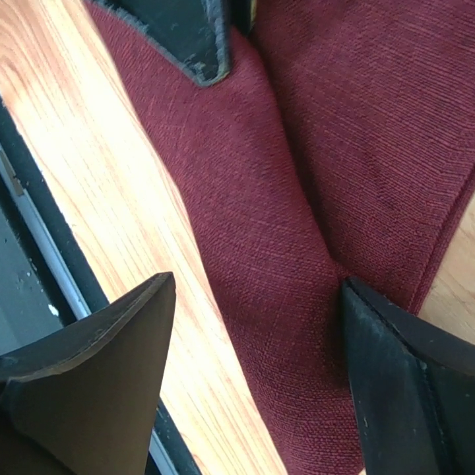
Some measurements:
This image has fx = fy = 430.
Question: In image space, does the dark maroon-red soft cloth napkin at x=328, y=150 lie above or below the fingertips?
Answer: Above.

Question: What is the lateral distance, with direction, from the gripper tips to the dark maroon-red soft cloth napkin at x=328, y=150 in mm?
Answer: 26 mm to the right.

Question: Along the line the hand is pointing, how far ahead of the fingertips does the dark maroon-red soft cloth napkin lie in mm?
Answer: Roughly 38 mm.

